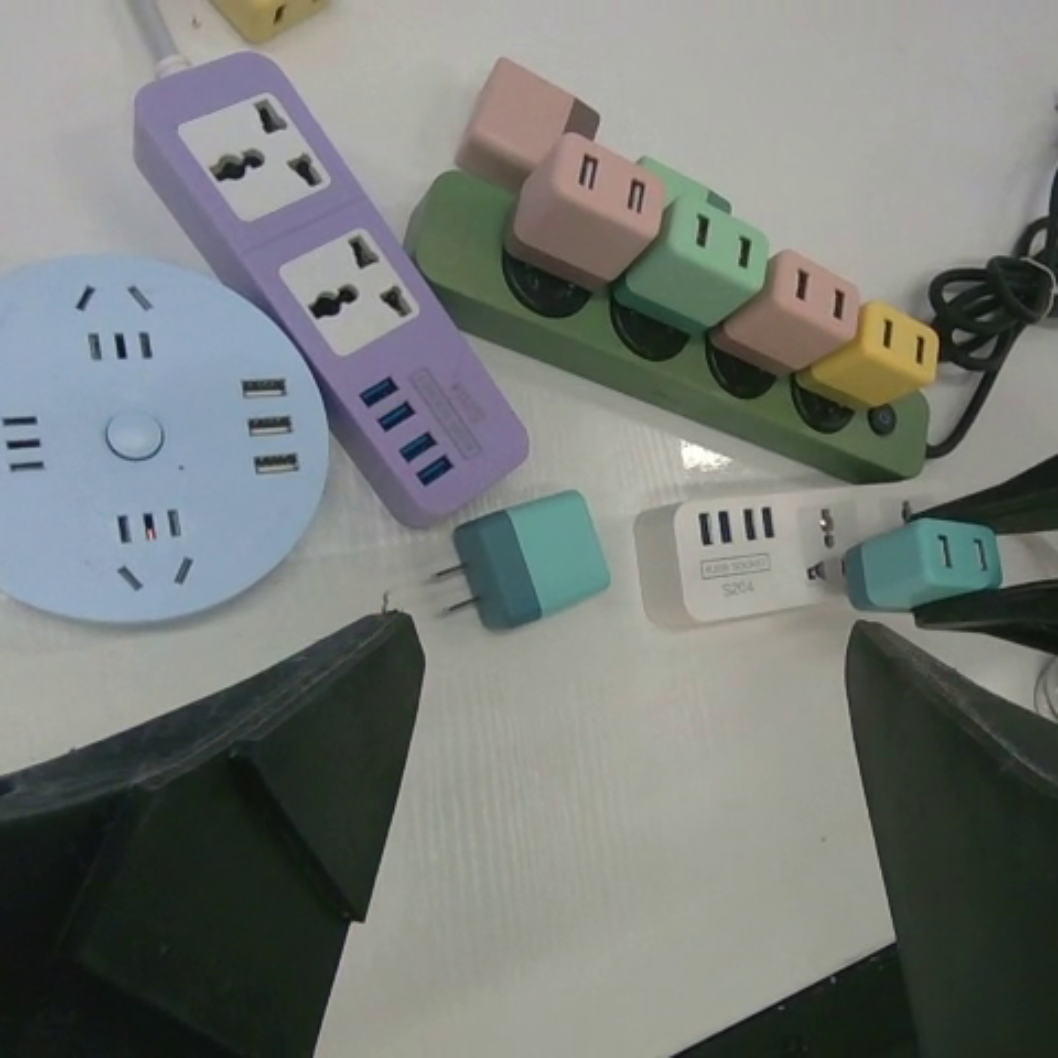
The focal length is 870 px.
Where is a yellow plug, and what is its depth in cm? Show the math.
Location: (884, 362)
Edge pixels: (841, 402), (919, 321)
Size in pixels = √((919 - 841)² + (402 - 321)²) = 112 px
Real size ≈ 4.6 cm
Distance from the camera = focal length × real size / size in pixels = 870 × 4.6 / 112 = 35.7 cm
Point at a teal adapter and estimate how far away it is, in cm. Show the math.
Location: (929, 560)
Edge pixels: (847, 581), (995, 544)
Size in pixels = √((995 - 847)² + (581 - 544)²) = 153 px
Real size ≈ 5.7 cm
Distance from the camera = focal length × real size / size in pixels = 870 × 5.7 / 153 = 32.4 cm
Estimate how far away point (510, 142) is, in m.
0.32
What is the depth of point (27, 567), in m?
0.23
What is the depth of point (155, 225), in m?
0.28
